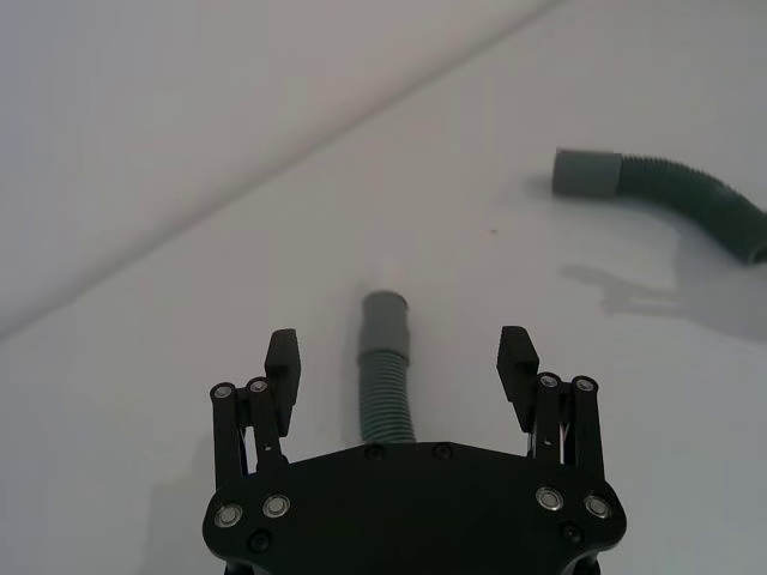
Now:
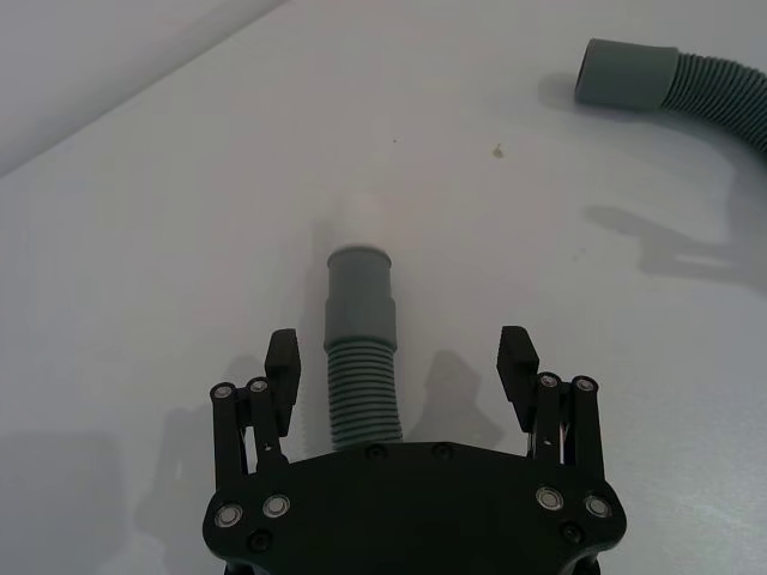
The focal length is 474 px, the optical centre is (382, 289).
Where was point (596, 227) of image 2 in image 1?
[565, 284]
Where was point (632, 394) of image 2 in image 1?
hidden
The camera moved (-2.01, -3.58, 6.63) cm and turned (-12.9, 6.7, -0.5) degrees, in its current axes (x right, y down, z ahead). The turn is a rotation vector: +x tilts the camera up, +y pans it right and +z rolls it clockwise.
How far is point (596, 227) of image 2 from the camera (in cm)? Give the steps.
Same point in image 1: (565, 284)
Lens distortion: small
With the camera's turn undone = (565, 284) rotated by (12.9, -6.7, 0.5) degrees = (508, 179)
Parallax in x = 508 - 596 = -88 px
Pixels from centre = 508 - 382 = 126 px
Depth = (focal length × move right - pixels from centre × move ahead) / parallax = (474 × (-2.01) - 126 × 6.63) / (-88) = (-952.74 - 835.38) / (-88) = -1788.12 / (-88) = 20.3 cm
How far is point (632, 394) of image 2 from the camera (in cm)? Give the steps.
Same point in image 1: hidden, so can't triangulate
Depth ≈ 17.0 cm
